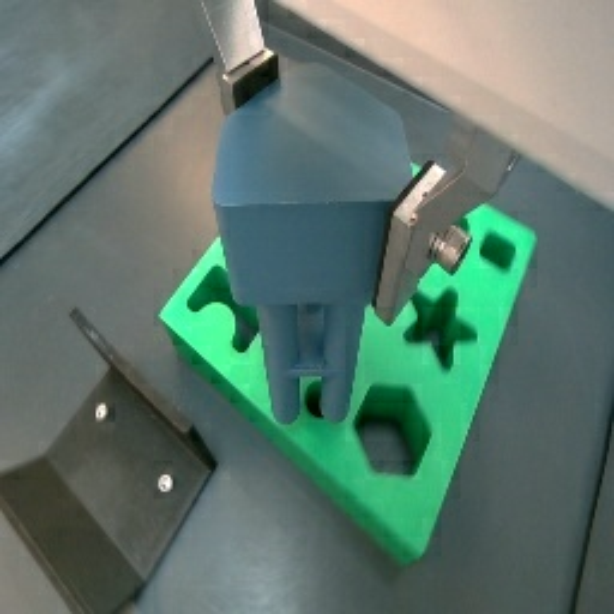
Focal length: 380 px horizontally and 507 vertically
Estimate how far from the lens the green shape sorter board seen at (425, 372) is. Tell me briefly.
Approximately 27.4 centimeters.

